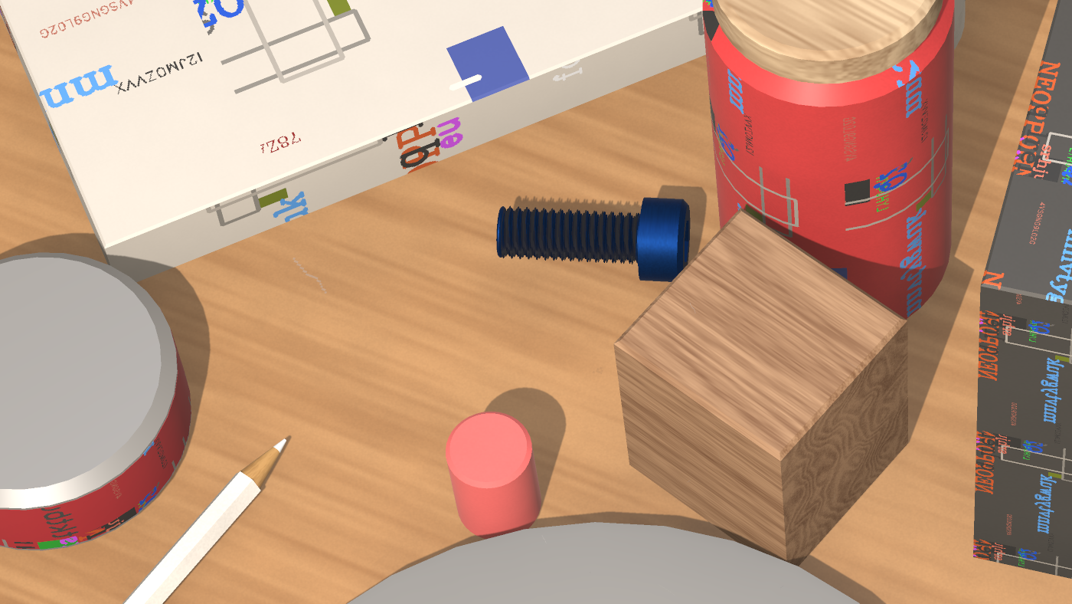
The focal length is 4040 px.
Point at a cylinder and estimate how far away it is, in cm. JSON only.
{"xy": [493, 474], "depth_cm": 114.1}
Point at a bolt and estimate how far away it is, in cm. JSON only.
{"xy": [603, 236], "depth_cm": 119.9}
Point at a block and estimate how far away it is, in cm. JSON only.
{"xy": [764, 390], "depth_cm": 110.3}
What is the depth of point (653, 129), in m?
1.237
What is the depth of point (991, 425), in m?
1.083
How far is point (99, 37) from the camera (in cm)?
123.9
